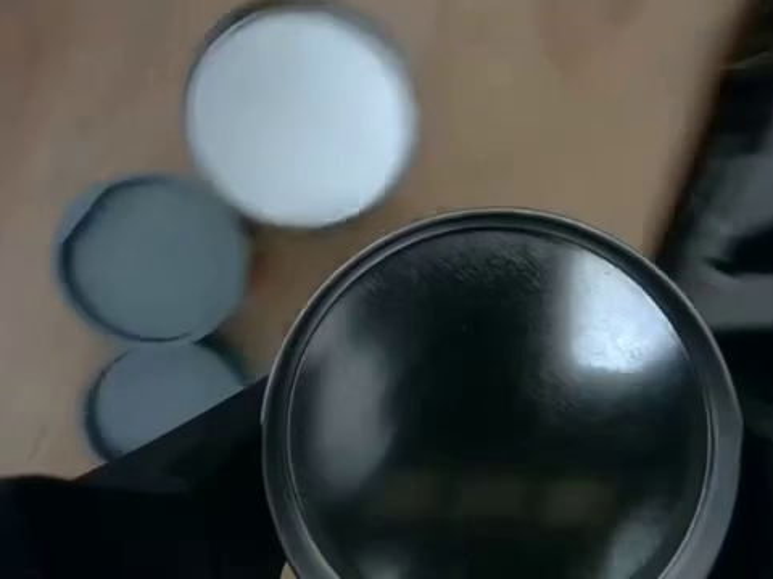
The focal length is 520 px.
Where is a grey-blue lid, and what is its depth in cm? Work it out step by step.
Location: (152, 256)
Edge pixels: (152, 174), (152, 343)
Apparent size = 343 − 174 = 169 px
True size ≈ 6.1 cm
Distance = focal length × true size ÷ apparent size = 520 × 6.1 ÷ 169 = 18.8 cm
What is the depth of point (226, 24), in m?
0.14
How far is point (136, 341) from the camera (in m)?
0.19
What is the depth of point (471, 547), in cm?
7.3
